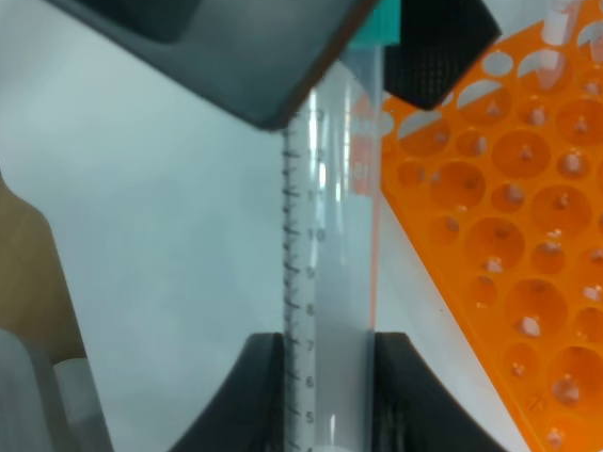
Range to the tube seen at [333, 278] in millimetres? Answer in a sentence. Looking through the camera, the tube seen at [333, 278] is about 110 mm away.
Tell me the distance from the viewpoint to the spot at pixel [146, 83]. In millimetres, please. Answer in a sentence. The camera is separated from the spot at pixel [146, 83] by 379 mm.
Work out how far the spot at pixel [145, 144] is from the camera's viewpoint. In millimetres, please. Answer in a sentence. Measured from the camera, the spot at pixel [145, 144] is 367 mm away.
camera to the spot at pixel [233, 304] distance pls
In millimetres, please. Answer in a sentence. Relative to the camera, the spot at pixel [233, 304] sits at a depth of 329 mm.
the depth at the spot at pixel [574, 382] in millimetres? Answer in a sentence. From the look of it, the spot at pixel [574, 382] is 109 mm from the camera.
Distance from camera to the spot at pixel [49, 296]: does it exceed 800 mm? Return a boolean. True
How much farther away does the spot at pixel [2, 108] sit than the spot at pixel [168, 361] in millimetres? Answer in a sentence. With the spot at pixel [168, 361] set to zero depth, the spot at pixel [2, 108] sits at 68 mm.
